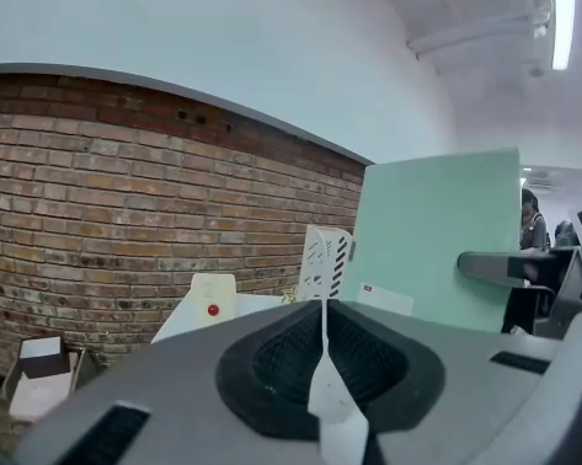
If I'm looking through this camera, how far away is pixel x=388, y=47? ~86.6 centimetres.
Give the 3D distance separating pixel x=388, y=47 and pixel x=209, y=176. ~155.8 centimetres.
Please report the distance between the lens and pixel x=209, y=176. ~71.2 centimetres.
